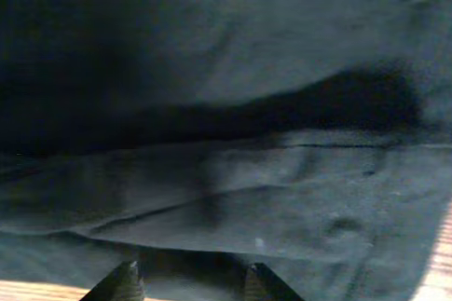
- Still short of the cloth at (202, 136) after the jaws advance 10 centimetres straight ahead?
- No
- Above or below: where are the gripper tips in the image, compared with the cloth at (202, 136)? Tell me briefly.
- In the image, the gripper tips are below the cloth at (202, 136).
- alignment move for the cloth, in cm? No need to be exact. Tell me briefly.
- Adjust 0 centimetres right and 3 centimetres up.
